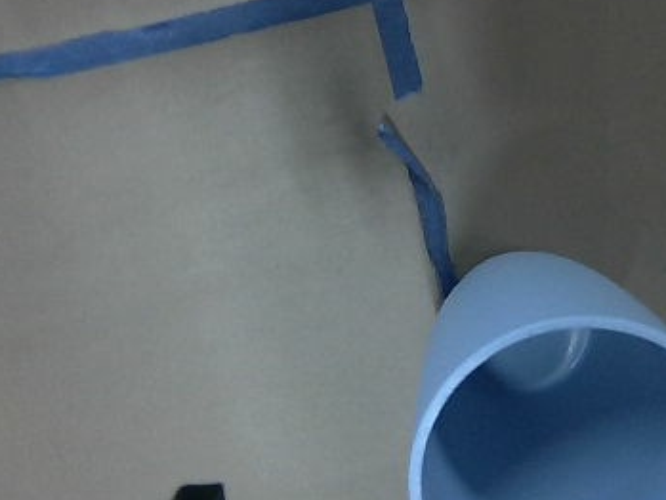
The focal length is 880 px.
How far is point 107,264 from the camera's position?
30.6 centimetres

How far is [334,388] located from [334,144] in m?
0.085

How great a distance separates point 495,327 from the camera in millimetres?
206

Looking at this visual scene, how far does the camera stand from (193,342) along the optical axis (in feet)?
1.018

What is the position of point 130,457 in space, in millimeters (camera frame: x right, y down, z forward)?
(-70, 72, 323)

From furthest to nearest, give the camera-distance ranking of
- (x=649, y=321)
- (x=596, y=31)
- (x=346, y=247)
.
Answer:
(x=346, y=247) > (x=596, y=31) > (x=649, y=321)

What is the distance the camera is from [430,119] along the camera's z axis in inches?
11.21

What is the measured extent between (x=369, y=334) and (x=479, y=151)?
0.073 metres

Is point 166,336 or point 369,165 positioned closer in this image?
point 369,165

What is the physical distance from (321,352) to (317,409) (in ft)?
0.069

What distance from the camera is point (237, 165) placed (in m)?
0.294

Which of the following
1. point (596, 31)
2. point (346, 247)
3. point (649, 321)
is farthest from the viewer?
point (346, 247)

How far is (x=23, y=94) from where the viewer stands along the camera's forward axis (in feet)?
0.961

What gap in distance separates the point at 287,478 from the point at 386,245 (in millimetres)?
91

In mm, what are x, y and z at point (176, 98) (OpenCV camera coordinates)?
(-50, -49, 289)

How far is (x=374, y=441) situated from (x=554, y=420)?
66 millimetres

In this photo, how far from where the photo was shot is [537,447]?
0.272 meters

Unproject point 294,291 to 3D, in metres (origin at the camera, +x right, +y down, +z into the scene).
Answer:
(-0.013, 0.014, 0.303)

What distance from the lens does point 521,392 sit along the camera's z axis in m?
0.299

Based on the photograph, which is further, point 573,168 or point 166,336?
point 166,336

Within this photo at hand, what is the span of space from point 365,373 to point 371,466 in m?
0.035

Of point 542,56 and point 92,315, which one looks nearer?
point 542,56

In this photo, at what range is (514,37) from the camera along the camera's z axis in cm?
27.6
